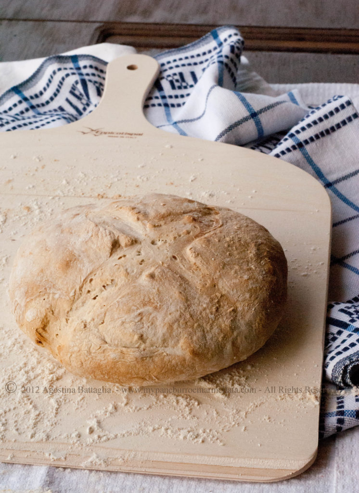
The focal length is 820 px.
I want the one farther from the camera, point (358,157) or the round bread loaf at (149,288). Answer: point (358,157)
Camera-to-point (96,304) range? Use centimeters. Digits only. Answer: 66.4
What's the distance from my viewpoint to point (134,397)? Use centimeters. Digits only. Answer: 67.2
For this image, determine the depth of point (294,173). Use centimeters. Digits only. Answer: 86.1
how far away is point (358,157) from the round bread loaf at (149,288)
Use centimeters. Digits only. Answer: 34.0
